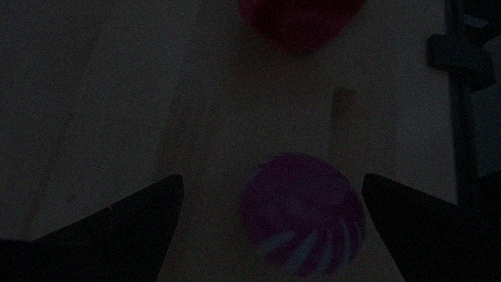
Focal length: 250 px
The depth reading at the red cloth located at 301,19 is 124 millimetres.
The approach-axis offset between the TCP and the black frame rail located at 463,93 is 90 millimetres.
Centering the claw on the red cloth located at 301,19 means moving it 14 millimetres to the right and 70 millimetres up.
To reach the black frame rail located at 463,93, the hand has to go right.
